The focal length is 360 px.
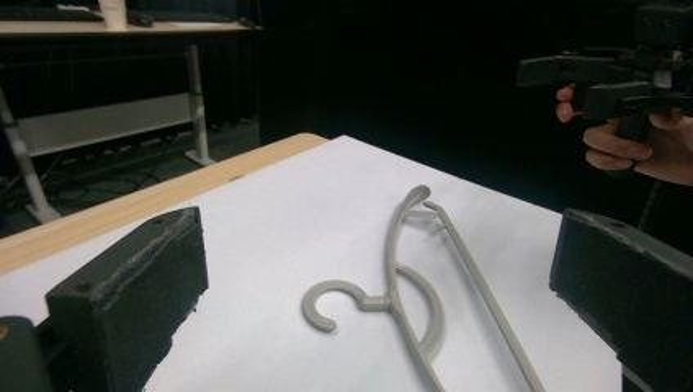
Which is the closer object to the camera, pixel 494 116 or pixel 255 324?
pixel 255 324

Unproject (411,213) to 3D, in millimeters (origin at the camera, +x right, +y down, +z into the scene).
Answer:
(90, 24, 501)

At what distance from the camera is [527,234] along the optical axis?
493mm

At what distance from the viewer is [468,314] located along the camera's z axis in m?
0.361

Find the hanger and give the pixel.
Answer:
[417,301]

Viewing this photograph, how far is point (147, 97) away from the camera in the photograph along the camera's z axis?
6.575ft

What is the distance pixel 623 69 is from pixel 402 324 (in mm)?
300

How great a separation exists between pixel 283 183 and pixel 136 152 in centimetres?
193.8

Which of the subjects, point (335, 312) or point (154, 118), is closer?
point (335, 312)

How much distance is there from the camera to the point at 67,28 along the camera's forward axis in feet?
3.430

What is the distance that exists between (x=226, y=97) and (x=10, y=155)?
1292mm

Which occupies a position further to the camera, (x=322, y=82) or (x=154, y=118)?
(x=154, y=118)

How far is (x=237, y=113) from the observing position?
2635 millimetres

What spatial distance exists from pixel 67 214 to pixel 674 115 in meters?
1.967

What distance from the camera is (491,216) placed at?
1.709 feet

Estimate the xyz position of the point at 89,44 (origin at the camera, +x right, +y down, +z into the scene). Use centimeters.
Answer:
(-74.6, -43.9, 101.8)

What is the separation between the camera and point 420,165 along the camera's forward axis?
2.108 ft

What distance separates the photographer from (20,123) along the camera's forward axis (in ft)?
4.440
